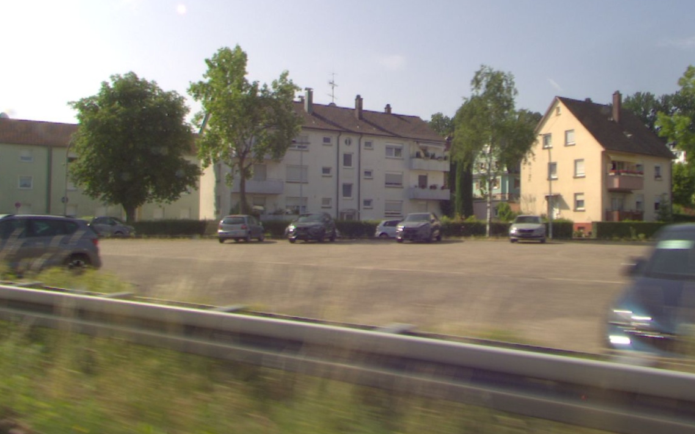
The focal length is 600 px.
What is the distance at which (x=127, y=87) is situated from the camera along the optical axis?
50451 mm

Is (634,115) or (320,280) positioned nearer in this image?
(320,280)

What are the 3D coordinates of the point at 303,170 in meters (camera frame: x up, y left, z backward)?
(3.92, 3.80, -53.16)

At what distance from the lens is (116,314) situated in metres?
4.40

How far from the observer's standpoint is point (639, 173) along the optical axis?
159ft

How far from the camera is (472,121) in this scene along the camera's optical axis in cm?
3527

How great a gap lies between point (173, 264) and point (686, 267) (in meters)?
15.4

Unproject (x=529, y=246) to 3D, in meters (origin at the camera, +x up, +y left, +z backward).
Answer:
(-1.34, -8.64, -27.90)

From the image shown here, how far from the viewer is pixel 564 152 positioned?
170 feet

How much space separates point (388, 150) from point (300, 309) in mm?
47515

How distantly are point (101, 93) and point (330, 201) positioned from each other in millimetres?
20550

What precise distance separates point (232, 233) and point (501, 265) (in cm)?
1722

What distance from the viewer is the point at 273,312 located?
10.6 metres

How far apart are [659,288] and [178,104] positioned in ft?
169

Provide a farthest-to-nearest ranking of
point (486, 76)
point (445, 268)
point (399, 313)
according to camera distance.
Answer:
1. point (486, 76)
2. point (445, 268)
3. point (399, 313)

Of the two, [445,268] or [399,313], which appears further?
[445,268]

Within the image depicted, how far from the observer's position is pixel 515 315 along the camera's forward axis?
9.87m

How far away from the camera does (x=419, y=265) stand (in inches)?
720

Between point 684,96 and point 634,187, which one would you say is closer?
point 684,96

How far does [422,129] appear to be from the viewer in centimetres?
6146

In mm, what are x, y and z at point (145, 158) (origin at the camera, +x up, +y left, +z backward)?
(4498, 16038, -48793)

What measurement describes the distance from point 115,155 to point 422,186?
2712cm

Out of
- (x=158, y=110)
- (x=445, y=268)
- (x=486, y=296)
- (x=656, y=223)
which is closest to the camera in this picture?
(x=486, y=296)
